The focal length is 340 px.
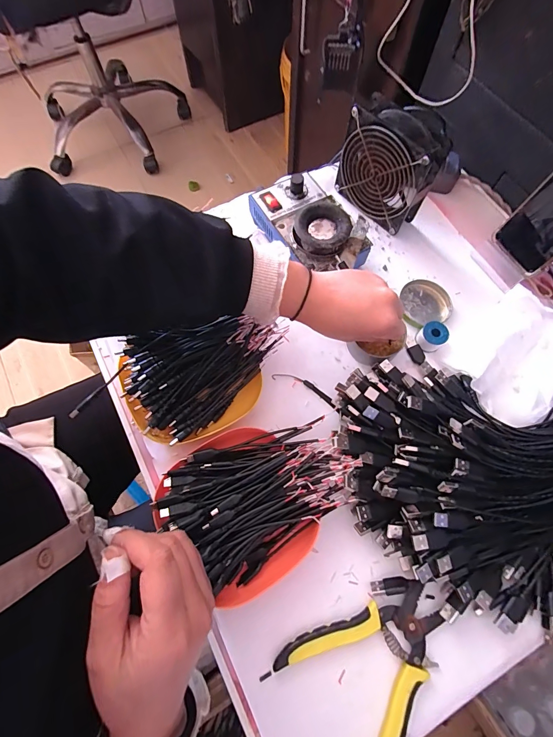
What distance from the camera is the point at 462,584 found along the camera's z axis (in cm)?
29.4

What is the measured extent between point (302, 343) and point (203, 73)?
137.6cm

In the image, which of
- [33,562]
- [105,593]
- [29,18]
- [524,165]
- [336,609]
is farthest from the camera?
[29,18]

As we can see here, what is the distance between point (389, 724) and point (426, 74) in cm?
78.1

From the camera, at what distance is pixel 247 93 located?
1.229m

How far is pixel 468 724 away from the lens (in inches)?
19.69

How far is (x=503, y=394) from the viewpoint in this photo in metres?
0.385

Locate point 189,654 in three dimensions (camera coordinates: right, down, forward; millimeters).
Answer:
(-50, 163, 194)

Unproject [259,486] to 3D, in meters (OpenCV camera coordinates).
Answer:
(-0.015, 0.107, 0.307)

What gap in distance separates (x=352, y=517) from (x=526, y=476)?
0.565 ft

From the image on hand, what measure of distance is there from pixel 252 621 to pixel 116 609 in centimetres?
16.2

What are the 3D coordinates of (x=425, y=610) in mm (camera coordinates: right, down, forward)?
(137, 223, 312)

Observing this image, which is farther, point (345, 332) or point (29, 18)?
point (29, 18)

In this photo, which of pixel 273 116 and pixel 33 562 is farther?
pixel 273 116

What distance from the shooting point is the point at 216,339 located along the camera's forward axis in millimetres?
359

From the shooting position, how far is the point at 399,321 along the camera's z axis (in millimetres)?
317

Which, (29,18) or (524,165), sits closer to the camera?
(524,165)

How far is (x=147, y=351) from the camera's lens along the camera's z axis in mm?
349

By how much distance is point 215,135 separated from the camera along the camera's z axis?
1.271 meters

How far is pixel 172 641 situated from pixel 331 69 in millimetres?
829

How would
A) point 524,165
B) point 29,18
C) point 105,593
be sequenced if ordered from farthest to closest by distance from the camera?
point 29,18
point 524,165
point 105,593

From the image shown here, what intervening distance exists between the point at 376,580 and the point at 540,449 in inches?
8.10

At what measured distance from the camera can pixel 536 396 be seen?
378 mm
